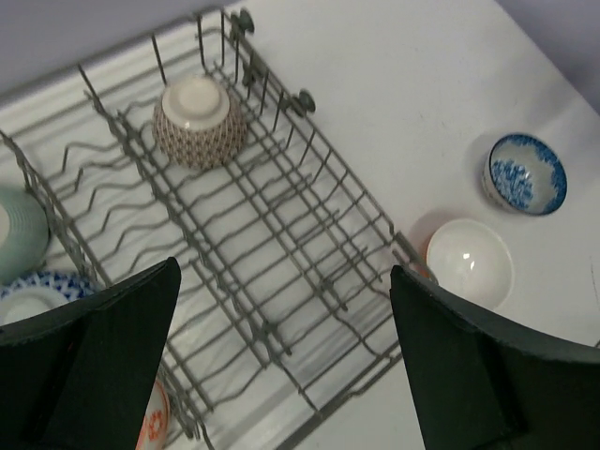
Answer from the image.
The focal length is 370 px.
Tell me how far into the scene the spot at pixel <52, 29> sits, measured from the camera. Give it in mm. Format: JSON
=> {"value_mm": 404}
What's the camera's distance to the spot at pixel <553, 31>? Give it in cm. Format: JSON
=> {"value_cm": 62.2}
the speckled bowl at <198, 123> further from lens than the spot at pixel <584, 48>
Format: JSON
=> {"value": false}
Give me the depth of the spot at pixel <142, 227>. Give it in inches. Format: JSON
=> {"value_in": 16.8}
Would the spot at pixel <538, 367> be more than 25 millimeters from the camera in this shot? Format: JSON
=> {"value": true}
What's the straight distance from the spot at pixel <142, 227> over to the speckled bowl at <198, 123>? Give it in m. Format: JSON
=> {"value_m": 0.137}
